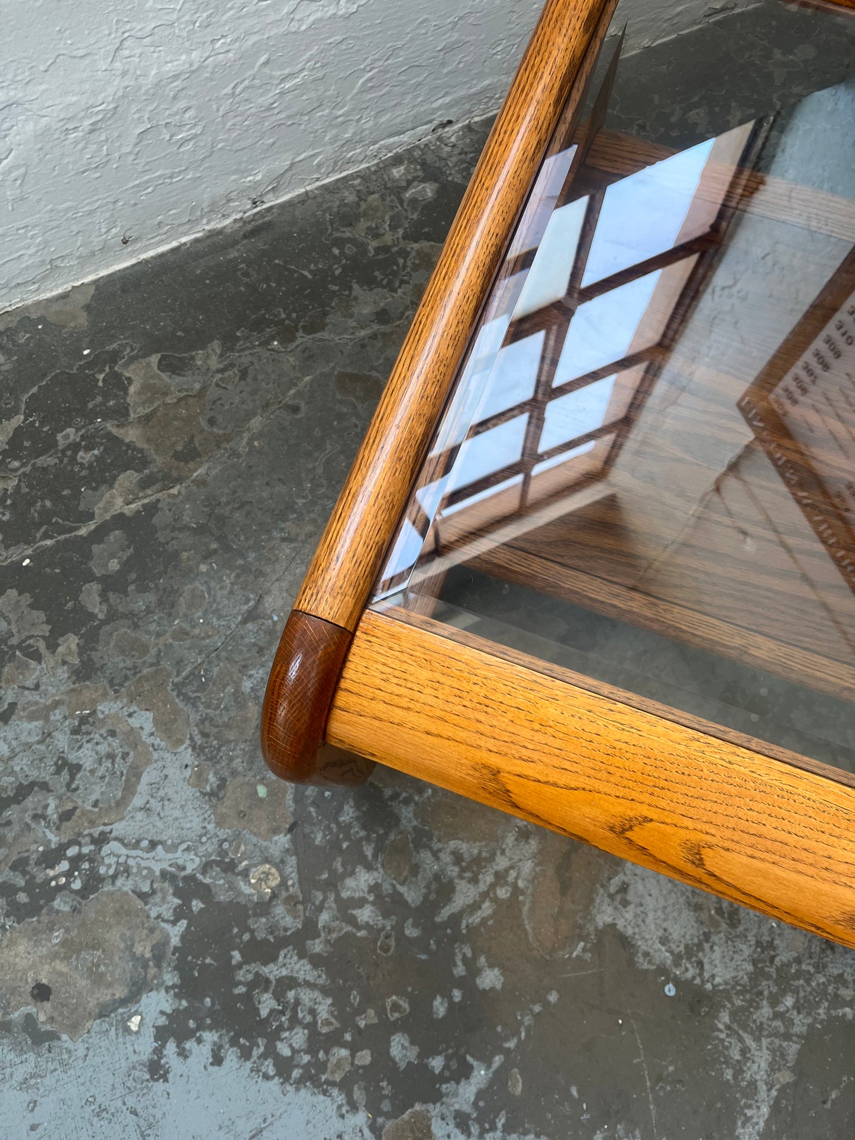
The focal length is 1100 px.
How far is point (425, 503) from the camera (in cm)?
56.2
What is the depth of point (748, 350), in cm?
63.6
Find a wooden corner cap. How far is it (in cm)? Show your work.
Location: (307, 706)
Endpoints: (302, 612), (309, 781)
Apparent size = √((309 − 302)² + (781 − 612)²) = 169 px
True size ≈ 8.0 cm
Distance from the camera = focal length × true size ÷ apparent size = 1100 × 8.0 ÷ 169 = 52.1 cm
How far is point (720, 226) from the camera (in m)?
0.661
